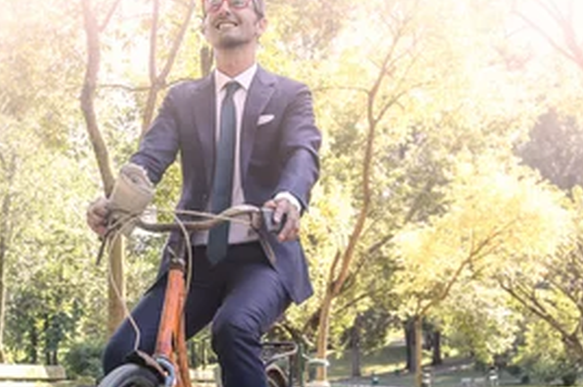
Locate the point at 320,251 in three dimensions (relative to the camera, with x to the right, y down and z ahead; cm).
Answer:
(72, 145, 2449)

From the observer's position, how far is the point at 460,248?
26071mm

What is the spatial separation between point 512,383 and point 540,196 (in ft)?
90.4

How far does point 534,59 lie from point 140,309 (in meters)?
16.9

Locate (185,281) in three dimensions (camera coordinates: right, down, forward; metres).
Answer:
(-0.41, 0.34, 3.71)

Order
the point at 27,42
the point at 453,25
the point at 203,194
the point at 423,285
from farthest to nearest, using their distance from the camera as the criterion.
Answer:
the point at 423,285, the point at 453,25, the point at 27,42, the point at 203,194

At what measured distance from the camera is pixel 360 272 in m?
30.4

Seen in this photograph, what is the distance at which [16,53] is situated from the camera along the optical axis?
1444 cm

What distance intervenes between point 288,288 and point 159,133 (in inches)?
34.1

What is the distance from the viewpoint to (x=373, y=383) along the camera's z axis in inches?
2044

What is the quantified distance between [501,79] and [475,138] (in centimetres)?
641

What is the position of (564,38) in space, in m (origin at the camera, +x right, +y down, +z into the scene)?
(4.08, -2.33, 15.41)

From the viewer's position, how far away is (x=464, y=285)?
27.8 metres

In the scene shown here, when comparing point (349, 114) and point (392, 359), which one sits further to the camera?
point (392, 359)

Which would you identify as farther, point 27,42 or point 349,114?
point 349,114

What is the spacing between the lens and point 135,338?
140 inches

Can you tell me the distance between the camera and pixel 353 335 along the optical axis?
182 ft

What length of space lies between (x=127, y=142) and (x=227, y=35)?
20.1 meters

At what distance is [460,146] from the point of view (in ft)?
93.5

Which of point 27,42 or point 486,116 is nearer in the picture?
point 27,42

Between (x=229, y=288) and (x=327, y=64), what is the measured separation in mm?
15765

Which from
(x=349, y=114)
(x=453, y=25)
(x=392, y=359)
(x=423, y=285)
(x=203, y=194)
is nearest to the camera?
(x=203, y=194)

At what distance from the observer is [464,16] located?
57.5 ft
